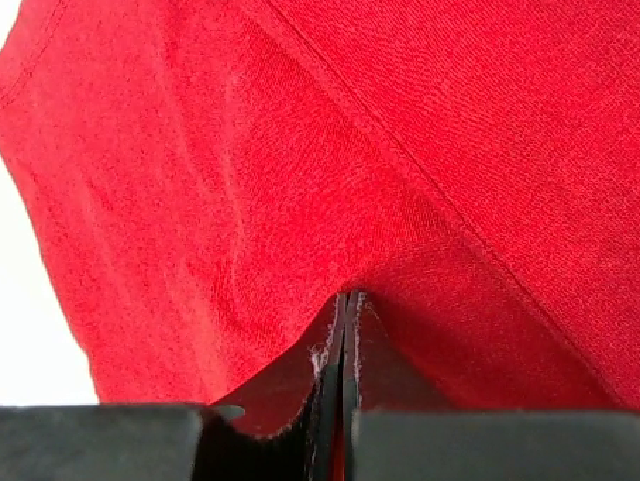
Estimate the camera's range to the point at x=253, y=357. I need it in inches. 6.3 in
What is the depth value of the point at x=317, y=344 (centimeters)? 10.7 cm
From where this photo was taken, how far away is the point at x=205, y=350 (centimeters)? 18.0 cm
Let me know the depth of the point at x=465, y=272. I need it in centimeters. 11.7 cm
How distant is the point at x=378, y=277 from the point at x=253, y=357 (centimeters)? 5.2 cm
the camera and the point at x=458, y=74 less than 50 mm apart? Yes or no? no
